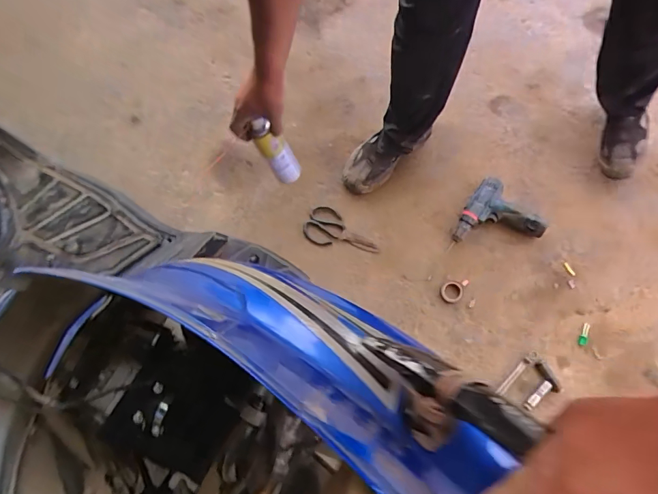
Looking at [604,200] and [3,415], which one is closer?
[3,415]

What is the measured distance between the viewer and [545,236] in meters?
1.097

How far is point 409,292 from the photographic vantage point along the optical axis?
109.5cm

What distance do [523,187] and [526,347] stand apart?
1.328 ft

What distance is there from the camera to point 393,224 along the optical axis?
45.21 inches

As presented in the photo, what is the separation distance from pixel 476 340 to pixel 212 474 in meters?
0.668

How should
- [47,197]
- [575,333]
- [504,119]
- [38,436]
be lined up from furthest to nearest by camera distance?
[504,119] → [575,333] → [47,197] → [38,436]

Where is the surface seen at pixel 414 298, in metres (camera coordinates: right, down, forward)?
(0.212, 0.127, 1.093)

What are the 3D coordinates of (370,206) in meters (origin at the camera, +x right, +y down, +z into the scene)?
(0.111, -0.108, 1.173)

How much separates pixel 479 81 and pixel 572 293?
624 mm

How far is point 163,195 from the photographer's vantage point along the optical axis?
4.030ft

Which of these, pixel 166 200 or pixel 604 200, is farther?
pixel 166 200

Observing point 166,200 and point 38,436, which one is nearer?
point 38,436

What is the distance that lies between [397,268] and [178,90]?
84.1cm

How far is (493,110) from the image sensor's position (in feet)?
3.984

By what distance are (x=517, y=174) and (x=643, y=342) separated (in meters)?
0.492

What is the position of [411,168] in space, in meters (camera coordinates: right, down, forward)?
(0.224, -0.213, 1.193)

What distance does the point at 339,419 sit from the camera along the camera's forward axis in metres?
0.328

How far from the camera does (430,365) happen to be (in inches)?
12.79

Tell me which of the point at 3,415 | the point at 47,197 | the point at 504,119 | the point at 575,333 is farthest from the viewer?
the point at 504,119

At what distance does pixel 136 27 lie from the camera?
1412 mm

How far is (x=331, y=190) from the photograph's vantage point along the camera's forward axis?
1.200 metres

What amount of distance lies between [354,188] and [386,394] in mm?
846
